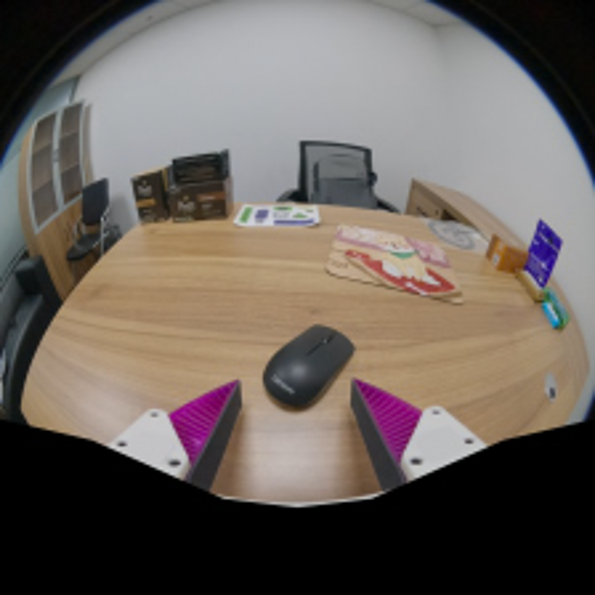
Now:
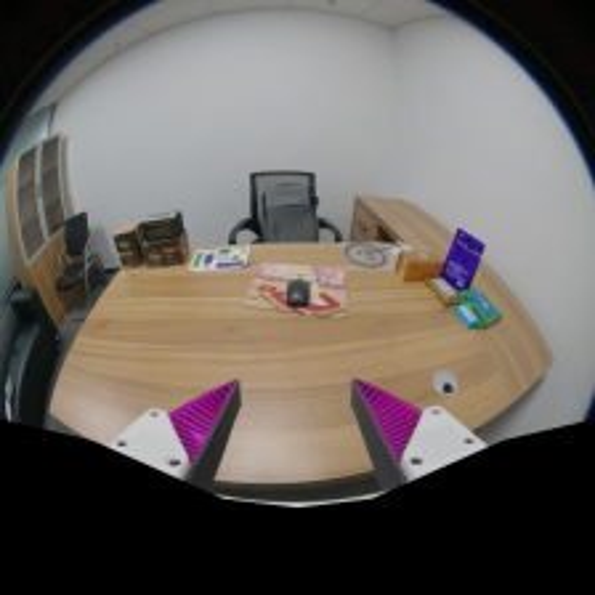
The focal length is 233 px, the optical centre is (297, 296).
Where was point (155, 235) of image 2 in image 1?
[189, 175]
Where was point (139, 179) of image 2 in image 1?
[169, 146]
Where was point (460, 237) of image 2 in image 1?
[541, 229]
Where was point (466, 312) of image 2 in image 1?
[551, 310]
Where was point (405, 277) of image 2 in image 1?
[499, 264]
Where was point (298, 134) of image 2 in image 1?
[350, 109]
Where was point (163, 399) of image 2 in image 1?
hidden
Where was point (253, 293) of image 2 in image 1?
[338, 259]
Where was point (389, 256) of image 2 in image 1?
[473, 240]
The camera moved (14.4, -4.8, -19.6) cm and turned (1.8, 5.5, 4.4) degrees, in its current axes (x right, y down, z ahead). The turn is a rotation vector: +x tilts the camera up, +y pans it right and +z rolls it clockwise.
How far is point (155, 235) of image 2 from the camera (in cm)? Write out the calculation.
Match in image 1: (189, 175)
Lens distortion: too large to triangulate
Depth by eye ≈ 62.7 cm
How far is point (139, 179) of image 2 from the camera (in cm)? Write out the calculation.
Match in image 1: (169, 146)
Lens distortion: too large to triangulate
Depth by eye ≈ 142.7 cm
